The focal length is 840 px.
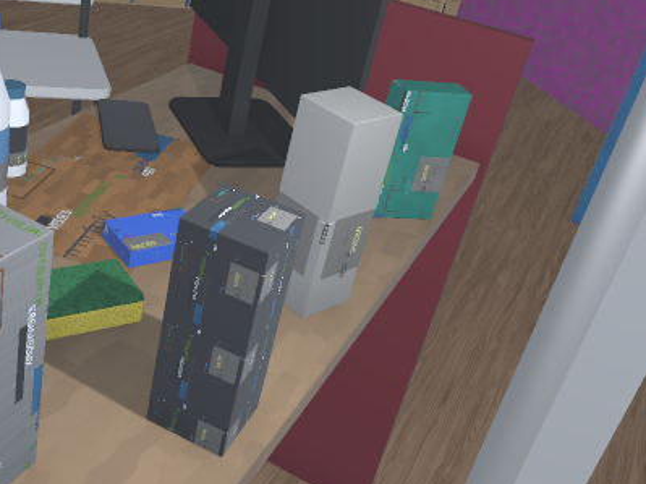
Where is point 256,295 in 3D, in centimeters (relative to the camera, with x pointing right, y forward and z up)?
(-4.7, 60.2, -3.8)

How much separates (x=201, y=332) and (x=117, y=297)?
6.88 inches

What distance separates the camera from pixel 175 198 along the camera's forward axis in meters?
1.02

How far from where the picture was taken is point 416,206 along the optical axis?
111.0 centimetres

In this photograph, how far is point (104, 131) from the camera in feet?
3.68

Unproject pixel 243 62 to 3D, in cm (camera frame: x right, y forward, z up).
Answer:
(-10.7, 114.2, 24.6)

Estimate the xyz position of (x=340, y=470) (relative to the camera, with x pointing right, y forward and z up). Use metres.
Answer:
(0.032, 1.694, -0.446)

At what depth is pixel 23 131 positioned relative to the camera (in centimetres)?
95.7

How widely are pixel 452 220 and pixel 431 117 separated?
37.7 cm

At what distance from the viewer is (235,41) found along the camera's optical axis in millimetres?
1155

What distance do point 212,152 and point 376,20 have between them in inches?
13.25

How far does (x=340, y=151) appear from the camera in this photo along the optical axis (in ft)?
2.57

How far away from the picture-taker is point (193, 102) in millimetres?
1269

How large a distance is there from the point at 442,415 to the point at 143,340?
1.36 metres

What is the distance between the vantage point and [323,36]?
991 mm

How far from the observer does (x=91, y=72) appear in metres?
2.15
